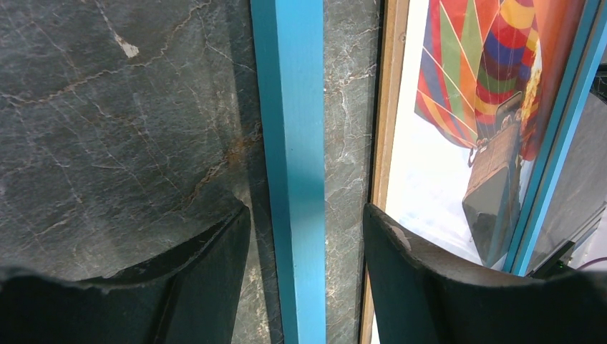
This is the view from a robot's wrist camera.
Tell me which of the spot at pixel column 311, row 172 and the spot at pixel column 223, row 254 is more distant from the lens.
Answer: The spot at pixel column 311, row 172
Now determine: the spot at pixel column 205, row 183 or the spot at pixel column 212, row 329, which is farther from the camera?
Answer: The spot at pixel column 205, row 183
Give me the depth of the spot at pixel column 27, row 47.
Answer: 9.0 centimeters
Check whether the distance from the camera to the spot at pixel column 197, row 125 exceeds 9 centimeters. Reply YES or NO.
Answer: YES
